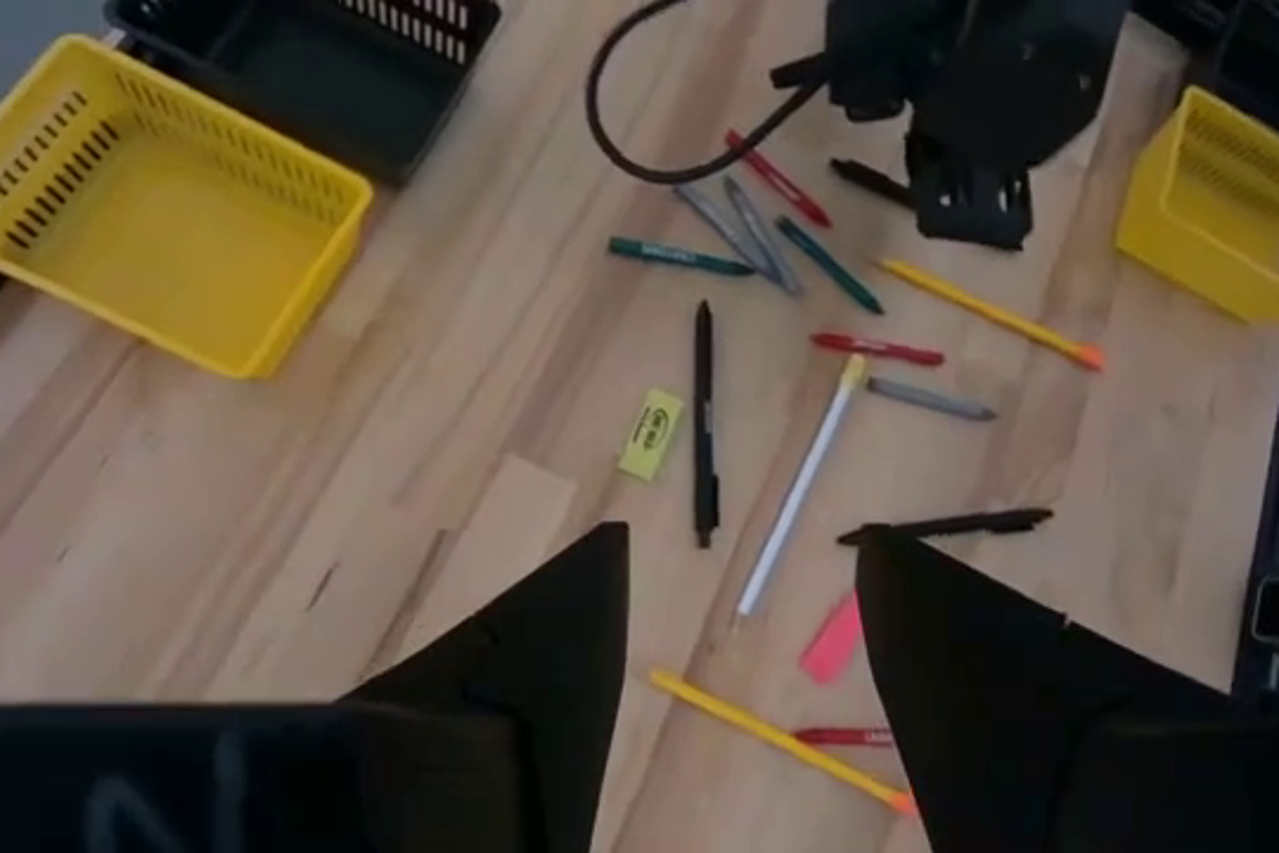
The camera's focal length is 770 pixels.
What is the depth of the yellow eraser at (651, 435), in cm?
43.8
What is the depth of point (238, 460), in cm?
37.2
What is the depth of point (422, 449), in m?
0.395
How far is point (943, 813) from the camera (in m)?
0.082
